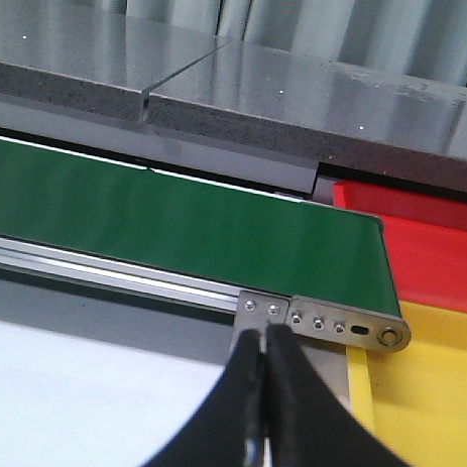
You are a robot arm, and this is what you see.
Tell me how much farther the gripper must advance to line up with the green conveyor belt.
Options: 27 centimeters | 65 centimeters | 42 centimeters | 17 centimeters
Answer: 27 centimeters
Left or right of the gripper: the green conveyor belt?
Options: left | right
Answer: left
